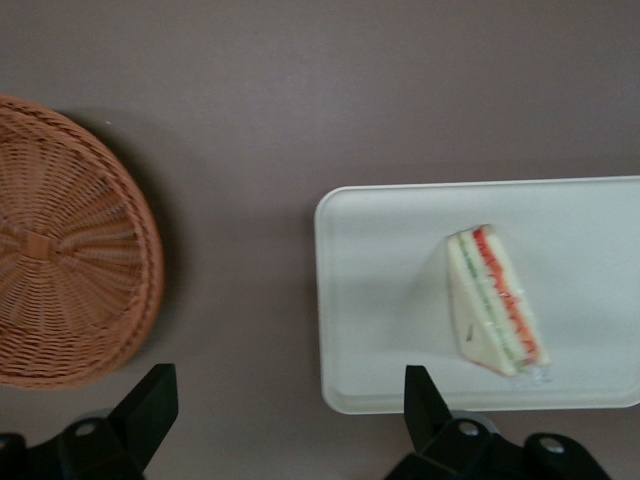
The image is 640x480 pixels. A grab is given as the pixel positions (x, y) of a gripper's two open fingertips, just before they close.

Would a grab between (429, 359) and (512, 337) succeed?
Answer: No

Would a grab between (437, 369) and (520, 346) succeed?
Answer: No

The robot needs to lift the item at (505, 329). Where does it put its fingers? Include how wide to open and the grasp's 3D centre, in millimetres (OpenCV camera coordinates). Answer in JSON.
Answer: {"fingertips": [[467, 361], [552, 342]], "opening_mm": 77, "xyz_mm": [169, 97, 350]}

